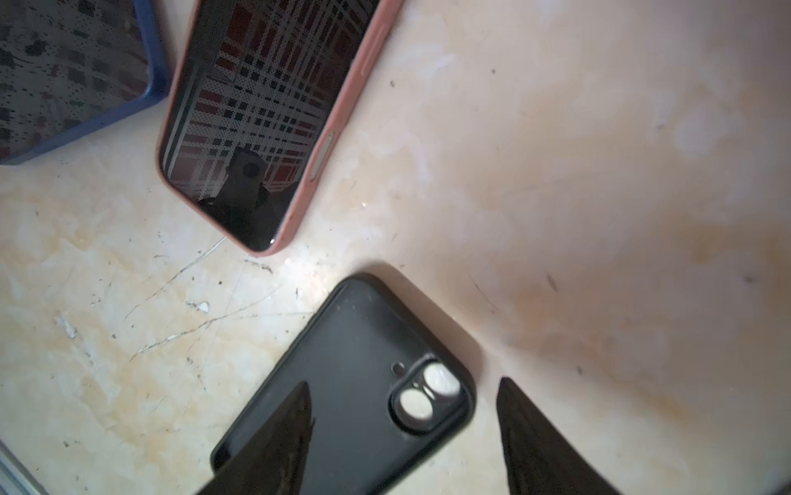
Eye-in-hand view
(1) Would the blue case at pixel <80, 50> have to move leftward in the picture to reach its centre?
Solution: no
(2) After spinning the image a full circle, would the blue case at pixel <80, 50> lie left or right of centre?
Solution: left
